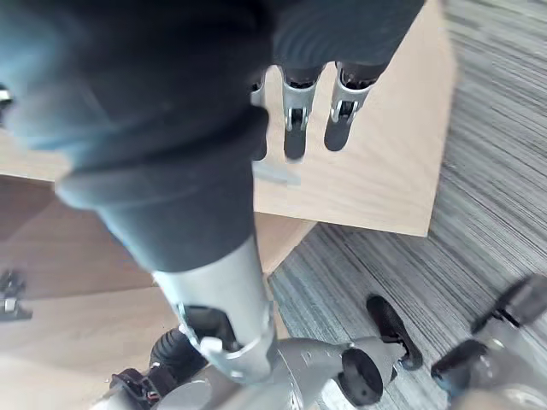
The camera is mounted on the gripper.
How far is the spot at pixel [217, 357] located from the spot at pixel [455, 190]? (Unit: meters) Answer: 0.704 m
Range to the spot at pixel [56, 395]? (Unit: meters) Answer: Looks like 0.421 m.
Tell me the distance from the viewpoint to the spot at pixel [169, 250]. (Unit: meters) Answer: 0.075 m, roughly.
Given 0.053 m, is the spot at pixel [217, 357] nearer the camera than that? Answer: No.
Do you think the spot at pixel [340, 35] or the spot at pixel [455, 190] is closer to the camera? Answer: Should be the spot at pixel [340, 35].
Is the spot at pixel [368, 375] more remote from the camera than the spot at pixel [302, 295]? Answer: No.
